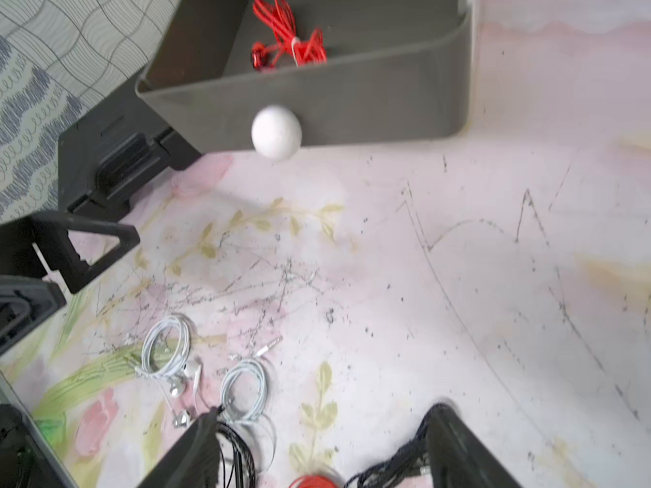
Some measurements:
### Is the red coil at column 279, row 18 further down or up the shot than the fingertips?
The red coil at column 279, row 18 is further up in the shot.

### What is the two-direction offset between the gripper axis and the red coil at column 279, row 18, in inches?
The sideways and vertical offset from the gripper's axis to the red coil at column 279, row 18 is 1.4 in to the left and 4.7 in up.

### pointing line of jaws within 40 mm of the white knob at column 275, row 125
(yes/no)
no

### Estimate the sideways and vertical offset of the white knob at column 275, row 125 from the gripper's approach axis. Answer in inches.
It's 1.1 in to the left and 2.4 in up in the gripper's frame.

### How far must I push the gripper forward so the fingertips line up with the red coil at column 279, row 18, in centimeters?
About 22.8 cm, forward only.

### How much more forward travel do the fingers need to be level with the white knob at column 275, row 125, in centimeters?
Approximately 12.4 cm.

